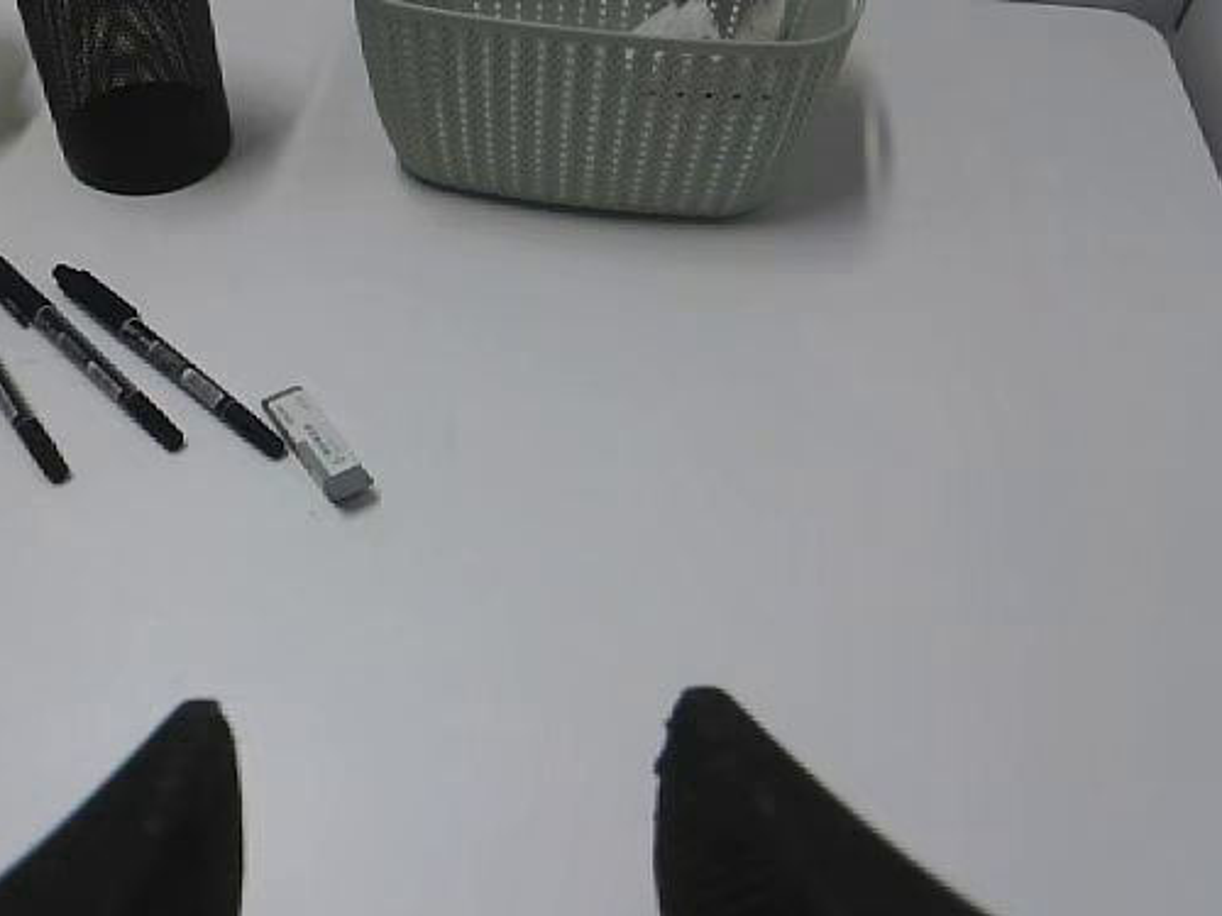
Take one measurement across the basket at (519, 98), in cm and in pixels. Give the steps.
Physical span: about 16.9 cm
Edge pixels: (380, 108), (812, 108)
Span in pixels = 812 - 380 = 432 px
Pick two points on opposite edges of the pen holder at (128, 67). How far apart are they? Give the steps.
Physical span: about 7.1 cm
Edge pixels: (49, 104), (222, 71)
Span in pixels = sqrt((222 - 49)^2 + (104 - 71)^2) = 176 px
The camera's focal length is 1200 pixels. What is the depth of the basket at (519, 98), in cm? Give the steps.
Distance from the camera = focal length * physical span / span in pixels = 1200 * 16.9 / 432 = 46.9 cm
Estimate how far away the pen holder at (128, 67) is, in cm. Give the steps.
Distance from the camera = focal length * physical span / span in pixels = 1200 * 7.1 / 176 = 48.4 cm
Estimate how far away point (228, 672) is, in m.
0.373
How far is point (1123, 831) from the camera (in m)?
0.344
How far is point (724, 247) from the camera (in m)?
0.494
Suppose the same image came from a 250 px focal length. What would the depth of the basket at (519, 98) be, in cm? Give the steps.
Distance from the camera = focal length * physical span / span in pixels = 250 * 16.9 / 432 = 9.8 cm
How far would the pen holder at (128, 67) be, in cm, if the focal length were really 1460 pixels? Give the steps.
Distance from the camera = focal length * physical span / span in pixels = 1460 * 7.1 / 176 = 58.9 cm
